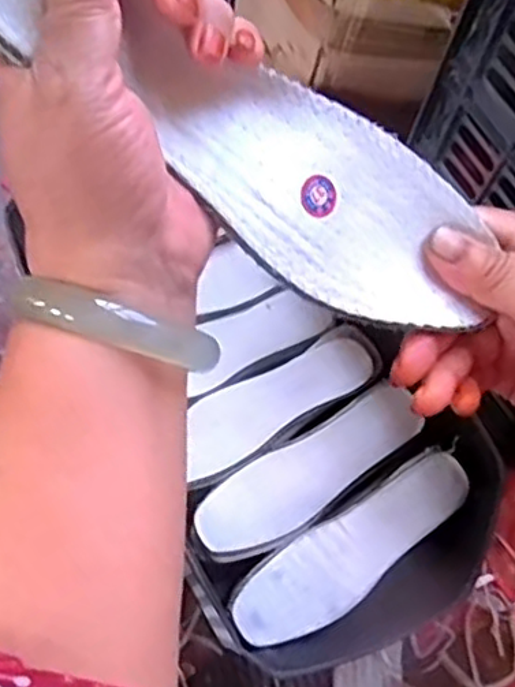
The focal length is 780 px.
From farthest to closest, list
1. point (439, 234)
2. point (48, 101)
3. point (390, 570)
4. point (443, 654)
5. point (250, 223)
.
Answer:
point (443, 654) → point (390, 570) → point (439, 234) → point (250, 223) → point (48, 101)

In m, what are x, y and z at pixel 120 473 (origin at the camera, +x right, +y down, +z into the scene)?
(-0.042, 0.040, 0.237)

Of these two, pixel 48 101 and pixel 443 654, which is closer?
pixel 48 101

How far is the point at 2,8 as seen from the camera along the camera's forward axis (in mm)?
239

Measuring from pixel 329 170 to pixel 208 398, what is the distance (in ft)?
1.552

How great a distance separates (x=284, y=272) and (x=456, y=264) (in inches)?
2.75

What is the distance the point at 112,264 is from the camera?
0.243m

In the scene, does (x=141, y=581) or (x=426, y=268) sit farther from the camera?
(x=426, y=268)

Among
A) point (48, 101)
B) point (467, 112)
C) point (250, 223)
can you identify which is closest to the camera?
point (48, 101)

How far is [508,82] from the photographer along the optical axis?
0.526 m

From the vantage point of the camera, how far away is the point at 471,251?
30.3 cm

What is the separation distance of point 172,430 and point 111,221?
74 mm

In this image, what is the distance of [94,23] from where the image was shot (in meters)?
0.234

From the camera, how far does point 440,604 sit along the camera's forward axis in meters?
0.669

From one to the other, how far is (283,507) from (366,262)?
17.03 inches

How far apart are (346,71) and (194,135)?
0.537 metres

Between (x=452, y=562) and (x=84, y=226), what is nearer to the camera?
(x=84, y=226)

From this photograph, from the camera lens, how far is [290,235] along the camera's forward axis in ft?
0.935

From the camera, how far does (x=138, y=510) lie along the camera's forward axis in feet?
0.797

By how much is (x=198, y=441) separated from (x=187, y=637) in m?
0.181

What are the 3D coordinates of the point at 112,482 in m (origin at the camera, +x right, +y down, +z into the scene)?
(-0.044, 0.042, 0.234)

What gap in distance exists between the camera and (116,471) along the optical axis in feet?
0.774

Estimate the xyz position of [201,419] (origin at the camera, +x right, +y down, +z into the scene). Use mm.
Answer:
(-53, 72, 731)
